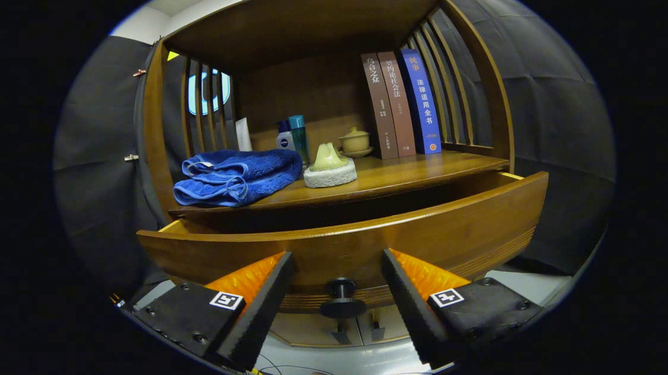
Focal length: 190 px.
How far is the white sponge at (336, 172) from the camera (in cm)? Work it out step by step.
Physical size ≈ 7.0 cm
Opposite edges: (304, 181), (355, 168)
Apparent size = sqrt((355 - 304)^2 + (181 - 168)^2) = 53 px
Depth = focal length * physical size / apparent size = 190 * 7.0 / 53 = 25.1 cm
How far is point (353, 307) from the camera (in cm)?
10.1
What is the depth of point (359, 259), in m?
0.13
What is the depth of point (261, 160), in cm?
27.1
